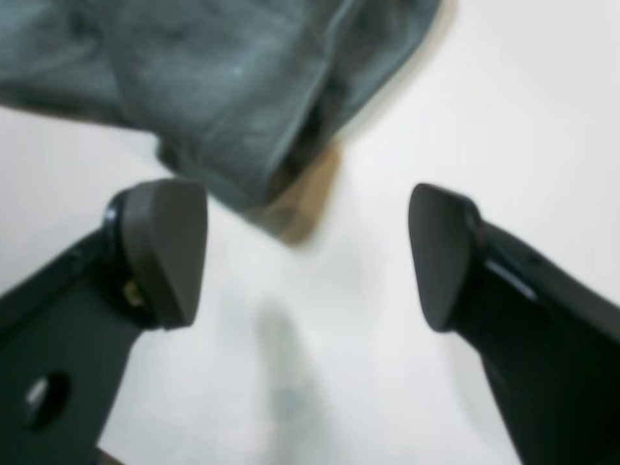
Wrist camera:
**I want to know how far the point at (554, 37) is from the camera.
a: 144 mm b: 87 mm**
a: 144 mm

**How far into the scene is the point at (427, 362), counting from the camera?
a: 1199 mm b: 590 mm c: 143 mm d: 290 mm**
c: 143 mm

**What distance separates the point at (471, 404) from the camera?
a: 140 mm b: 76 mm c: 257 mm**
a: 140 mm

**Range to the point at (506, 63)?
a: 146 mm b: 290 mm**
a: 146 mm

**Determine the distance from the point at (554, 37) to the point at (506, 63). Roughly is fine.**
21 mm.

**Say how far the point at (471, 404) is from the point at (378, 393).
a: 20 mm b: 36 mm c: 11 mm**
b: 36 mm

